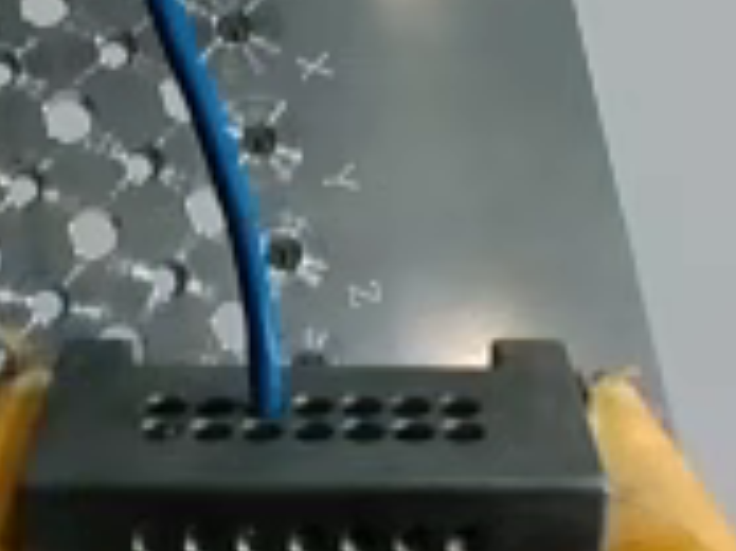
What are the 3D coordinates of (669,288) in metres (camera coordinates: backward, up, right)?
(-0.298, -0.002, 0.056)

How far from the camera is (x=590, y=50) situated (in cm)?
29.5

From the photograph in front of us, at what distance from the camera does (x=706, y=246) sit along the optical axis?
300 millimetres

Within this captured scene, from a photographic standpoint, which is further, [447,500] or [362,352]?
[362,352]

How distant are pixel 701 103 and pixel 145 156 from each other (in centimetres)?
10.7

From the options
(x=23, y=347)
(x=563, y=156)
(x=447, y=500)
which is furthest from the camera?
(x=563, y=156)

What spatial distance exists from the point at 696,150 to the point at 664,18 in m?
0.025

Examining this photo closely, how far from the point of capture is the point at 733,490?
0.299m

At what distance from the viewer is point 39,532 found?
0.358 feet

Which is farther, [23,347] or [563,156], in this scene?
[563,156]

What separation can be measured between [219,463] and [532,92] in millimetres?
180

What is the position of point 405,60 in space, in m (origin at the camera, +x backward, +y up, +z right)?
(-0.277, 0.037, 0.006)

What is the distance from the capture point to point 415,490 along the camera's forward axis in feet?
0.361

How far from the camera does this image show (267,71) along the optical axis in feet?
0.887

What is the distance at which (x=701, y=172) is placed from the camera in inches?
11.83

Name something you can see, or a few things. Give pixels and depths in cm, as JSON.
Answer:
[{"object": "black connector", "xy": [315, 437], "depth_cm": 11.6}]

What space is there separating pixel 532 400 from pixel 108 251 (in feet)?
0.495

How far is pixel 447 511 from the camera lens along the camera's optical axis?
111 mm
